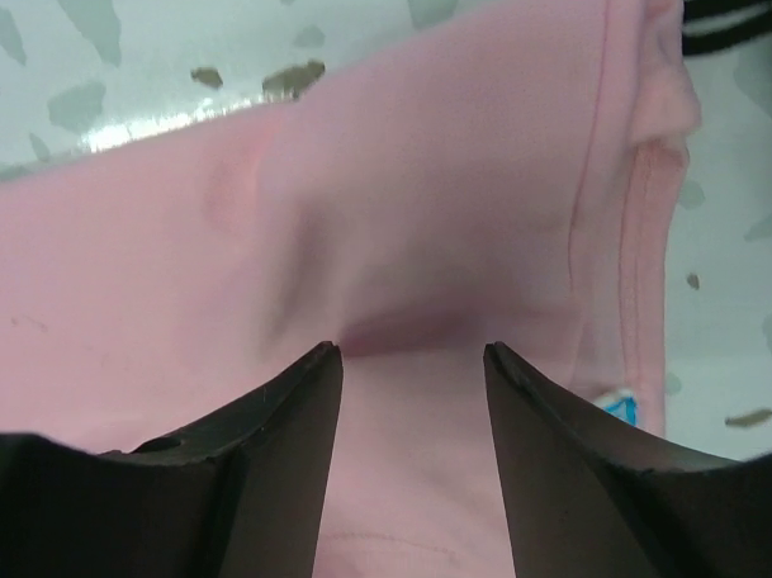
(1) My fingers vs the pink cloth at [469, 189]: how far apart, left to right? Measure in cm.
Solution: Right 1.6 centimetres.
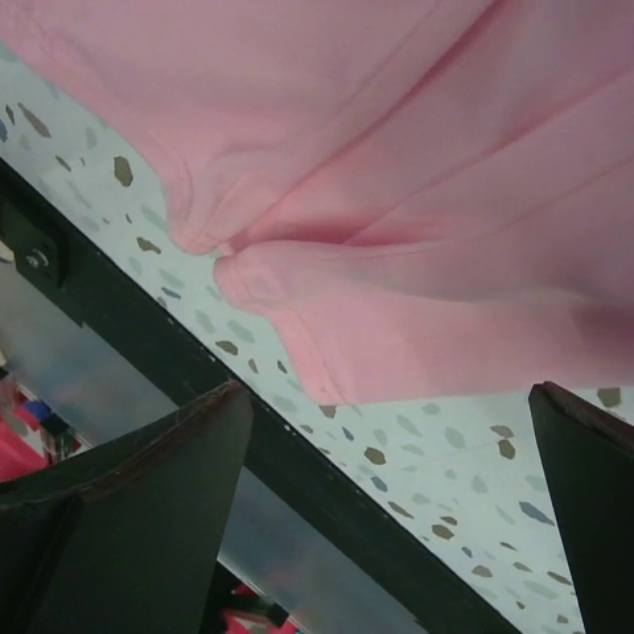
(2) My fingers vs the pink cloth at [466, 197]: how far apart, left to right? Measure in cm.
Solution: Right 2.4 centimetres.
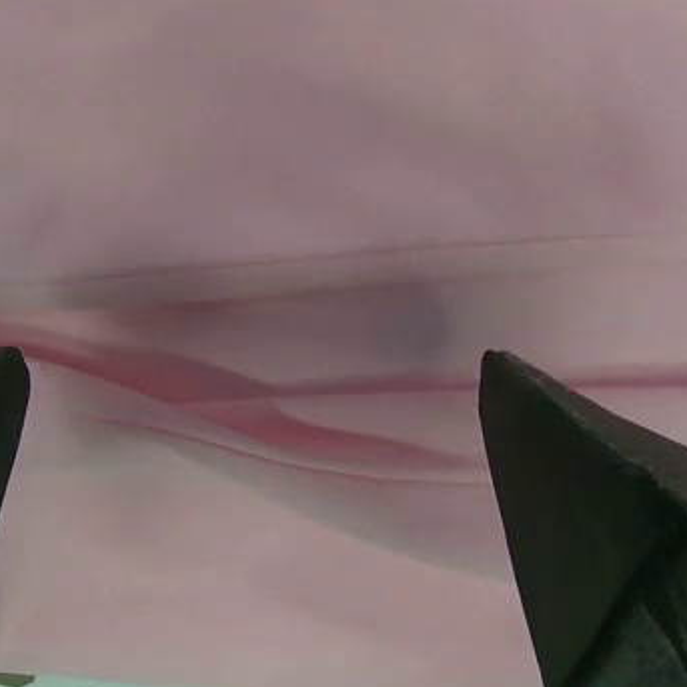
(3) My fingers vs the pink t-shirt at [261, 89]: how far apart, left to right? Measure in cm.
Solution: Right 0.2 centimetres.
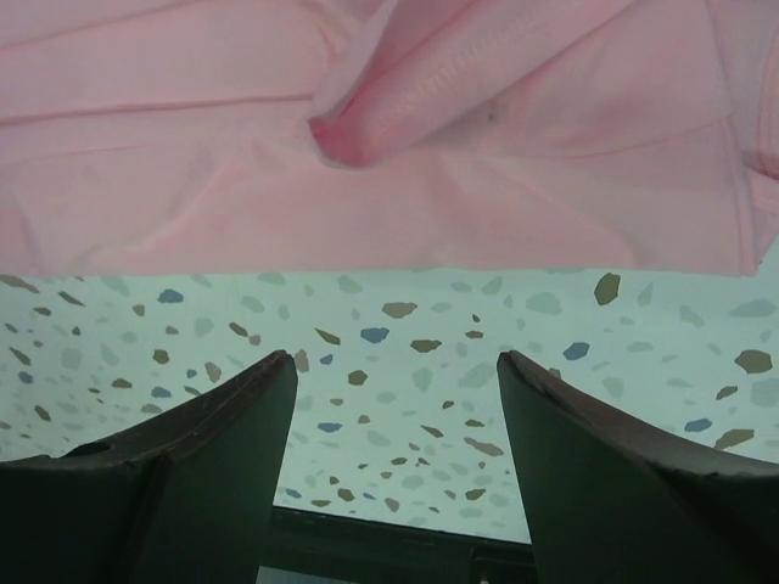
(4) My fingers vs the pink cloth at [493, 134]: how far apart, left to right? Measure in cm.
Solution: Right 4.4 centimetres.
